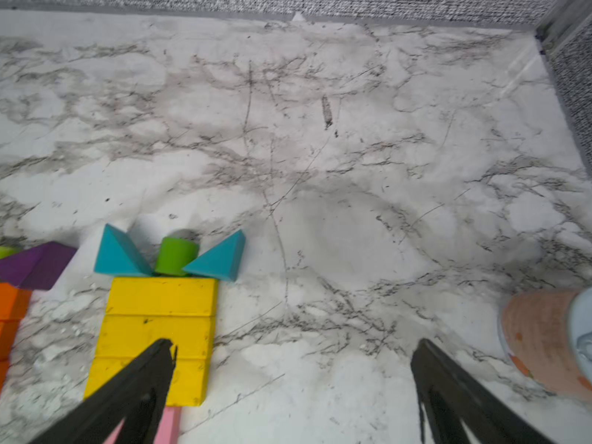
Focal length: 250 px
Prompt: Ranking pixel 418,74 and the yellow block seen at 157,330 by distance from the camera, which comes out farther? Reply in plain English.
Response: From the camera's viewpoint, the farther of pixel 418,74 and the yellow block seen at 157,330 is pixel 418,74.

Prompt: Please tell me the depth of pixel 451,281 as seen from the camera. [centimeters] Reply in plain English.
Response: From where the picture was taken, pixel 451,281 is about 23.9 cm away.

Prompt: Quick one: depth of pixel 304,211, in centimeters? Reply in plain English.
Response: The distance from the camera to pixel 304,211 is 26.0 cm.

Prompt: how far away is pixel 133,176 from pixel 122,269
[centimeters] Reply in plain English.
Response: A string stretched from pixel 122,269 to pixel 133,176 would measure 10.8 cm.

